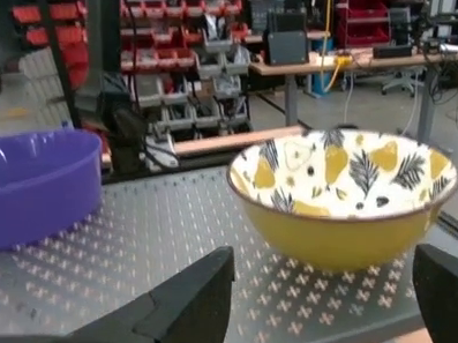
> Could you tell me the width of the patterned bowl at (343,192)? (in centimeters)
9.4 cm
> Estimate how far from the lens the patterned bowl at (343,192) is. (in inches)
9.9 in
